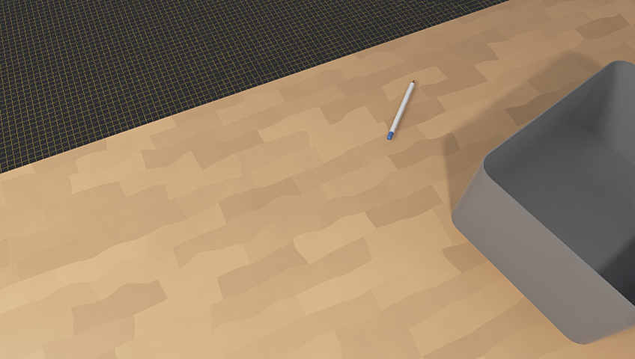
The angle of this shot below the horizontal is 59°.
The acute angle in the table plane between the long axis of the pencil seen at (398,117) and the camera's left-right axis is 67°.
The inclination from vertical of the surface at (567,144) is 90°.
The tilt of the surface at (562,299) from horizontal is 90°.
